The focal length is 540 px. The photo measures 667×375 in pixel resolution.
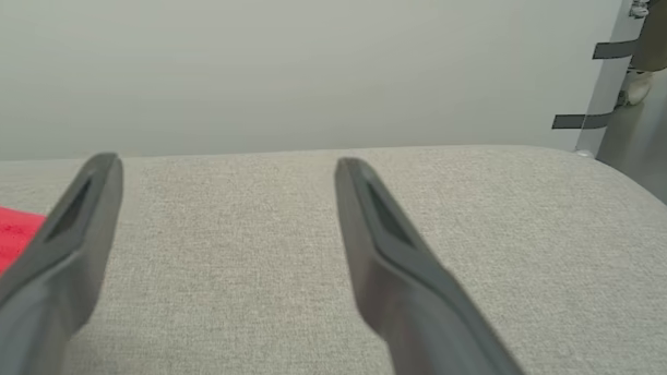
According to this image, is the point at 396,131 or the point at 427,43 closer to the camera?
the point at 427,43

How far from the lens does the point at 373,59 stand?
2.138 feet

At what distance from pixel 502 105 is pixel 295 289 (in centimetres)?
46.1

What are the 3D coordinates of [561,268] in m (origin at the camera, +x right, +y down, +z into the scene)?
(0.145, 0.051, 0.398)

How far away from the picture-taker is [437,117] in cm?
71.2

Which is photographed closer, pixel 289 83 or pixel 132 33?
pixel 132 33

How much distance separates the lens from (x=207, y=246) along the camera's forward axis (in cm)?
37.1

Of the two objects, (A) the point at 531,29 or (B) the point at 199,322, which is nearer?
(B) the point at 199,322

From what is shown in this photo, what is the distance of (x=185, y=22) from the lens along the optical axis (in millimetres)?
594

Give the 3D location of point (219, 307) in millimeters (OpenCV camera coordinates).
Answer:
(-68, 73, 327)

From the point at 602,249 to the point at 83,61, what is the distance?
21.92 inches

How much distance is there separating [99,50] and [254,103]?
20.6 centimetres

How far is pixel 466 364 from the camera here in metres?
0.075

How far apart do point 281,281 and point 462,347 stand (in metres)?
0.283

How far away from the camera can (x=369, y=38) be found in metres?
0.635

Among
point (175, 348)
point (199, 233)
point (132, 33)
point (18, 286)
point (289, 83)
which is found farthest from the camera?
point (289, 83)

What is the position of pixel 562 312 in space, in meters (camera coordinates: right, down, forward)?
(0.132, 0.072, 0.364)

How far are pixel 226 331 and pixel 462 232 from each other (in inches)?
7.42

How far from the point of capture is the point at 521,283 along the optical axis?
37.9 centimetres

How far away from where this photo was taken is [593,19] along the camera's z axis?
65.4 cm

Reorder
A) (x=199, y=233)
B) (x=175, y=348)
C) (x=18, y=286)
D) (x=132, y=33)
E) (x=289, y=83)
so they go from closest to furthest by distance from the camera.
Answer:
(x=18, y=286)
(x=175, y=348)
(x=199, y=233)
(x=132, y=33)
(x=289, y=83)

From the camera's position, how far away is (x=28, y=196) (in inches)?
15.79

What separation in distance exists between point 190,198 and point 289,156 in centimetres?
12.2
